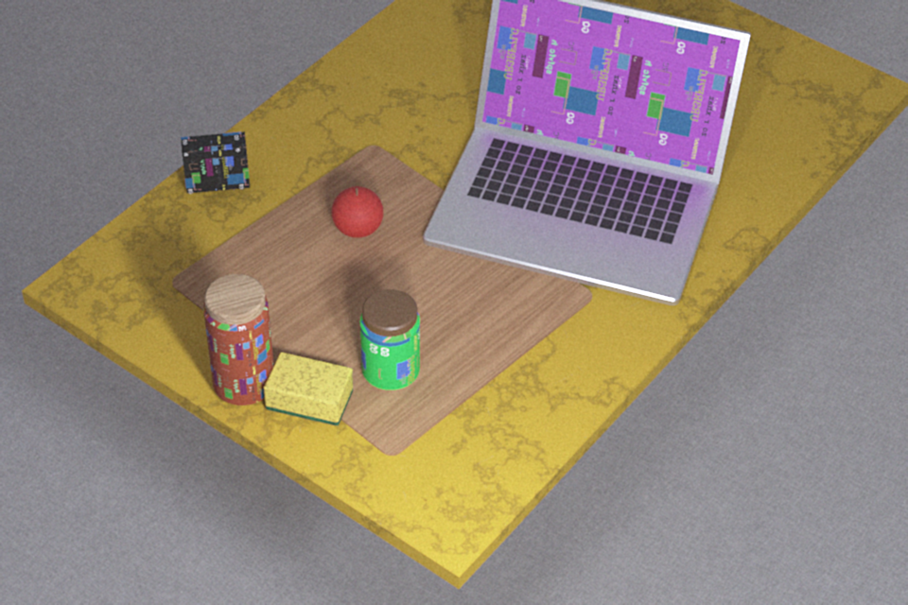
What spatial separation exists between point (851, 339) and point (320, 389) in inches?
56.73

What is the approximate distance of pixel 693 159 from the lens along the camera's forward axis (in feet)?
7.751

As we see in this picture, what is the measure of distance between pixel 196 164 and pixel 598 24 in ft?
1.732

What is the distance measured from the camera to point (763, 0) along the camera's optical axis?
389.6 cm

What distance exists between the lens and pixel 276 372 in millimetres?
2109

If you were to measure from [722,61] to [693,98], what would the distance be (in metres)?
0.060

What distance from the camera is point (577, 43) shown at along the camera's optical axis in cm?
234.7

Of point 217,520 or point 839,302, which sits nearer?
point 217,520

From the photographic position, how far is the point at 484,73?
2.399 m

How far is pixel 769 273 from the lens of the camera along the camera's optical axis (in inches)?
132.58

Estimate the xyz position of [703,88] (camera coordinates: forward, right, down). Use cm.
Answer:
(232.2, 30.8, -26.5)

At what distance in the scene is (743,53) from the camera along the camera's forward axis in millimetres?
2291

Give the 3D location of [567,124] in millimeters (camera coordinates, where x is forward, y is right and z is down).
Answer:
(2393, 145, -227)

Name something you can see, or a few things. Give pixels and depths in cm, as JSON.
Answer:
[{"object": "jar", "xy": [390, 339], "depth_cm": 207.8}]

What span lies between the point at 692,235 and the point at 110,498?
117.2cm

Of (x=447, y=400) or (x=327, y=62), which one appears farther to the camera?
(x=327, y=62)

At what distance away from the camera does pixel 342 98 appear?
248.8 centimetres

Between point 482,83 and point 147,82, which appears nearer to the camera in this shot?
point 482,83
